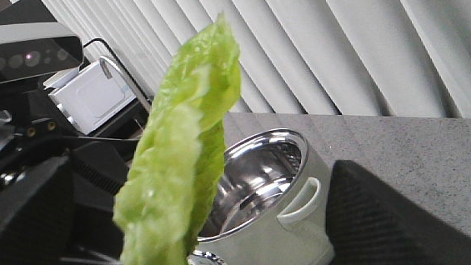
Question: Horizontal alignment with the lettuce leaf at <164, 200> requires moving which way, left or right?
Answer: Left.

Question: Need depth of the lettuce leaf at <164, 200> from the camera. Report lengths in centimeters.
Answer: 11.7 centimetres.

Question: how far up or down should you move the gripper, in its own frame, to line up on the lettuce leaf at <164, 200> in centimeters?
Answer: 0.1 centimetres down.

